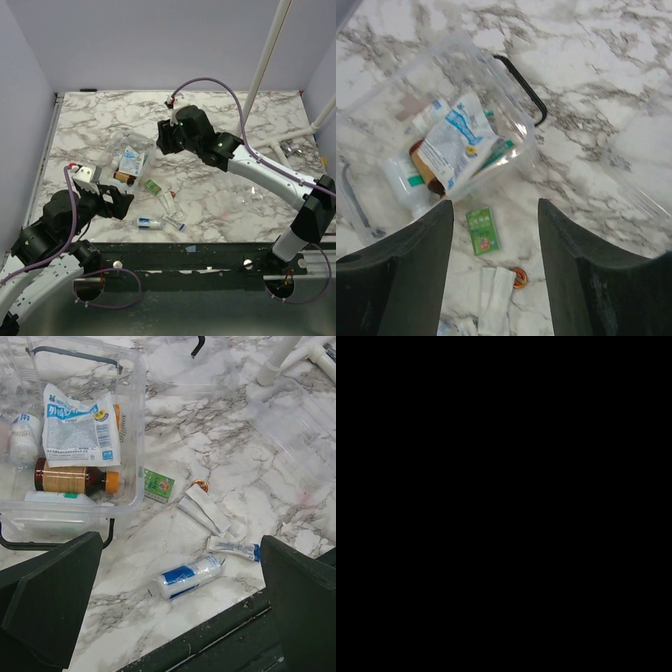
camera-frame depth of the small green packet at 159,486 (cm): 40
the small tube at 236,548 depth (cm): 40
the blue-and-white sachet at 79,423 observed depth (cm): 36
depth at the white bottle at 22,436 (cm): 33
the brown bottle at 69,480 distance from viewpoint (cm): 35
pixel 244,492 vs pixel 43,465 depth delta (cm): 10
